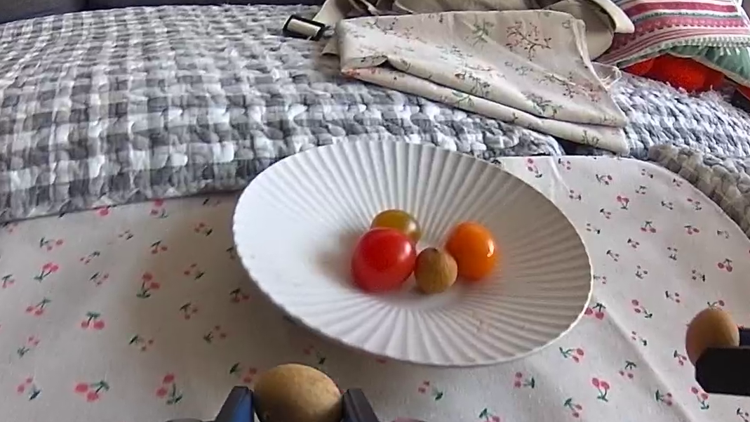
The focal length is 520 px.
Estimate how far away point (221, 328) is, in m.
0.28
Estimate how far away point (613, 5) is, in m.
0.51
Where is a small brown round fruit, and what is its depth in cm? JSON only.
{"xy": [436, 270], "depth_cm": 29.5}
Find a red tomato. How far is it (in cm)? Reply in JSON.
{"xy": [381, 260], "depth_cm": 29.4}
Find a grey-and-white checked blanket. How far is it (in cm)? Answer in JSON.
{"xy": [60, 114], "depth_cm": 37.2}
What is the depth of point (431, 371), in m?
0.27
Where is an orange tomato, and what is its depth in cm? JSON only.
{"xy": [471, 249], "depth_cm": 30.2}
